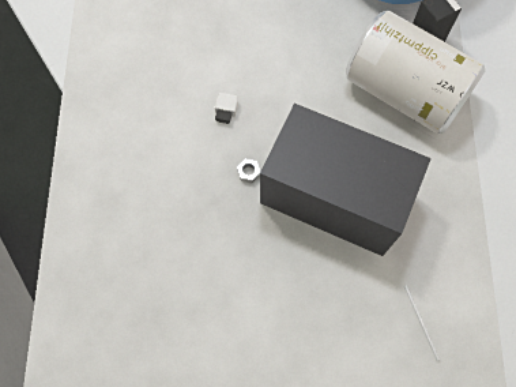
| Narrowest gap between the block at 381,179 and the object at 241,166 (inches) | 0.5 in |
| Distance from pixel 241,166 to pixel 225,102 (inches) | 2.7 in |
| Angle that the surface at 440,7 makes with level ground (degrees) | 0 deg |
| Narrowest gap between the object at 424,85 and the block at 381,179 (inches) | 2.0 in |
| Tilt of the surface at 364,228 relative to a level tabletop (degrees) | 90 deg |
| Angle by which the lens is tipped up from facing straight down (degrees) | 20 deg |
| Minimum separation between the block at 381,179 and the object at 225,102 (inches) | 2.3 in |
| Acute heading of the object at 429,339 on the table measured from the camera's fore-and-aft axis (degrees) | 19 deg |
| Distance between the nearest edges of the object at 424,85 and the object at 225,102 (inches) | 4.3 in |
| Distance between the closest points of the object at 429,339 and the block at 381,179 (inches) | 1.3 in |
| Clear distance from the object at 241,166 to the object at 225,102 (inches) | 1.7 in |
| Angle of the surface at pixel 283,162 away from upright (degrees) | 90 deg |
